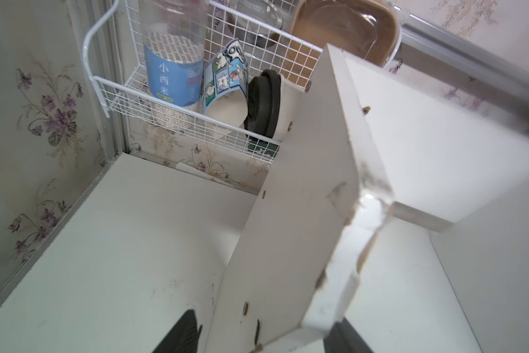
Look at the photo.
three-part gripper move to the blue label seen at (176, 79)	9.0 centimeters left / 8.4 centimeters up / 19.2 centimeters forward
